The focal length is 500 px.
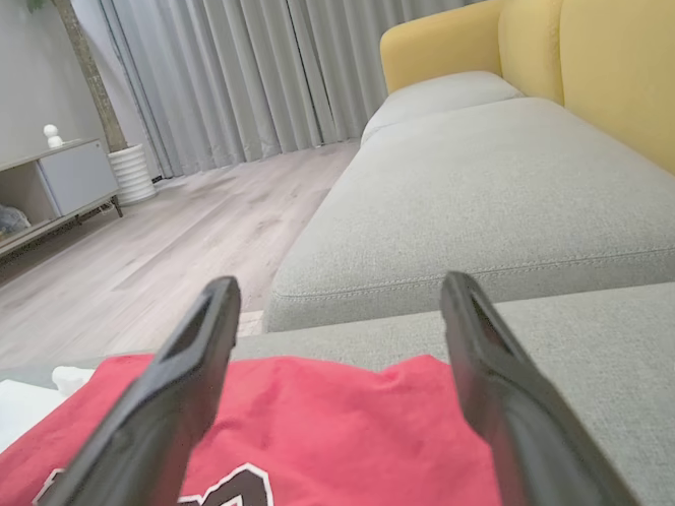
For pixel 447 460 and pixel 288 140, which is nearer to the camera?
pixel 447 460

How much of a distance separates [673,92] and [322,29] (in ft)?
10.080

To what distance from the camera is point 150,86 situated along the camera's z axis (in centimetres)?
376.6

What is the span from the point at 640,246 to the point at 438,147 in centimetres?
53.1

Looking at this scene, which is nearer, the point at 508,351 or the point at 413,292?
the point at 508,351

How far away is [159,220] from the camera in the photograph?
2.696m

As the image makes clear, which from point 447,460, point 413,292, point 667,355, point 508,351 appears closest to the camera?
point 508,351

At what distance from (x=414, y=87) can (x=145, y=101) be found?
2.356 metres

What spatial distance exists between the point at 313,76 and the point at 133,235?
1.772 m

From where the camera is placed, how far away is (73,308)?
173.8 cm

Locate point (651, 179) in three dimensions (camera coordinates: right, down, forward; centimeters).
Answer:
(39.7, -9.3, 63.1)

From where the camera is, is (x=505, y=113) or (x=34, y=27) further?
(x=34, y=27)

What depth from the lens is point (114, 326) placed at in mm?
1511

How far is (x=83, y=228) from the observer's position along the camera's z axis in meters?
2.964

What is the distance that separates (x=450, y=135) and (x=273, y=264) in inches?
30.97

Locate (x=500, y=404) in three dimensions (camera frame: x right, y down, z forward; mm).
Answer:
(25, 23, 77)

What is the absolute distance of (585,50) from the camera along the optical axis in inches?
45.51

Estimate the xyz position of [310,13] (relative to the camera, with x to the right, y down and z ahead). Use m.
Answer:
(-0.182, -1.631, 3.399)

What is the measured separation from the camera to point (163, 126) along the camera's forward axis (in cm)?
386.2

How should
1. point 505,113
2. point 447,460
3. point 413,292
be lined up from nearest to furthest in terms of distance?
1. point 447,460
2. point 413,292
3. point 505,113

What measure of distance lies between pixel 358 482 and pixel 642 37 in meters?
0.865

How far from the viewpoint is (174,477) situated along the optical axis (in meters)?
0.073

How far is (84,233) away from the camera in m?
2.842
